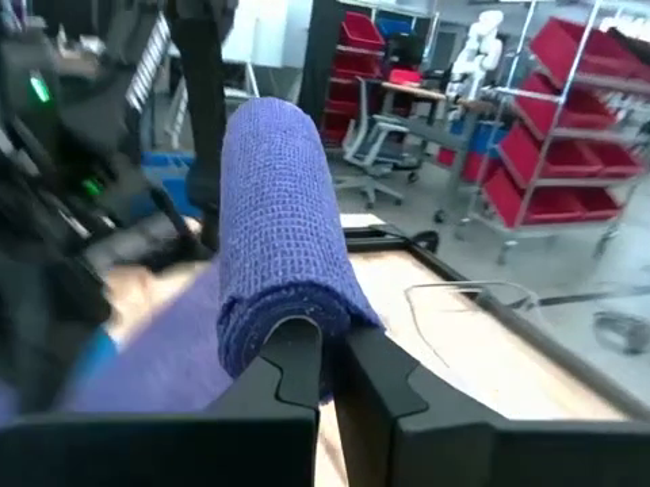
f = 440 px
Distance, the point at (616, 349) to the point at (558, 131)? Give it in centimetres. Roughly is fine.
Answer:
137 cm
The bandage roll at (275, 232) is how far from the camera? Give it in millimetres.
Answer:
102 mm
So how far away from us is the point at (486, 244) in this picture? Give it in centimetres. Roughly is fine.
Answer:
336 cm
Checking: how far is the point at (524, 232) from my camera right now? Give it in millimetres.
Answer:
3157 mm
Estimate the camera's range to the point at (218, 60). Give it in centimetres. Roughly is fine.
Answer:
50 cm
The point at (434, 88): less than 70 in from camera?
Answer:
Nope
